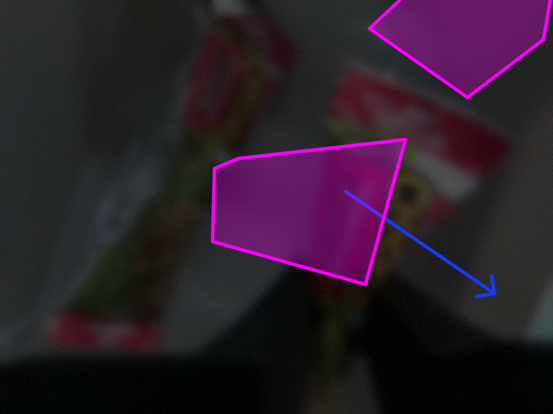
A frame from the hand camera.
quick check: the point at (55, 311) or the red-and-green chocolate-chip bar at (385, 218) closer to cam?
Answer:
the red-and-green chocolate-chip bar at (385, 218)
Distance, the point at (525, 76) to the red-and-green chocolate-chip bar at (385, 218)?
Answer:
8.1 centimetres
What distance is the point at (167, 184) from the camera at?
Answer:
13.1 centimetres
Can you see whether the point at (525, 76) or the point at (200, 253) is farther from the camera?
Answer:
the point at (200, 253)
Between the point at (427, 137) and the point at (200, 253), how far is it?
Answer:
10.5 centimetres
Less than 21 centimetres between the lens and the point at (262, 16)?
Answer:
yes
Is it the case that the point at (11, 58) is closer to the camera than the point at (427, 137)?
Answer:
no
